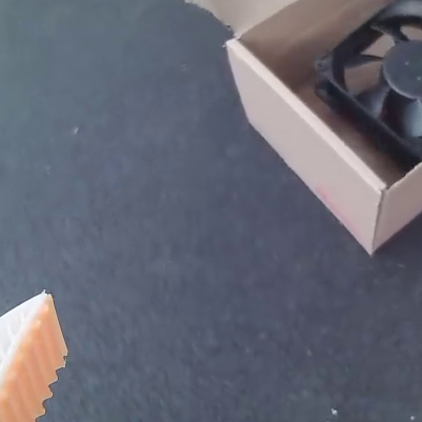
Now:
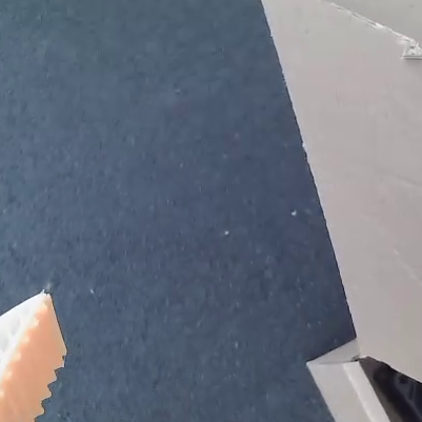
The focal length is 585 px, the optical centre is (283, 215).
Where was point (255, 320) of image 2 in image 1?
[211, 108]
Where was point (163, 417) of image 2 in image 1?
[159, 183]
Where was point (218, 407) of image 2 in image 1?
[195, 166]
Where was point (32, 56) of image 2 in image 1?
[48, 22]
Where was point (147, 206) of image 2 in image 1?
[133, 69]
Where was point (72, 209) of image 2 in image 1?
[86, 86]
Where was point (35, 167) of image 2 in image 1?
[60, 74]
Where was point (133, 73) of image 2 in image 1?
[113, 9]
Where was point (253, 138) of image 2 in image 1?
[192, 17]
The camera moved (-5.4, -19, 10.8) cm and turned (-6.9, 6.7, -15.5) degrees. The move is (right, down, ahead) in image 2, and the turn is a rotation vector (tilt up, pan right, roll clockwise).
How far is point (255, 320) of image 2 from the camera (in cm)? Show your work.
In image 1: (211, 108)
Lens distortion: small
Corrected for the turn = (211, 108) rotated by (6.9, -6.7, 15.5) degrees = (180, 5)
Disparity in y = 5 - 320 = -315 px
Pixels from centre = 5 - 215 = -210 px
Depth = (focal length * move down - pixels from centre * move ahead) / disparity = (585 * (-19) - (-210) * 10.8) / (-315) = (-11115 - (-2268)) / (-315) = -8847 / (-315) = 28.1 cm
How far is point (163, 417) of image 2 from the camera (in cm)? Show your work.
In image 1: (159, 183)
Lens distortion: too large to triangulate
Depth: about 25.7 cm
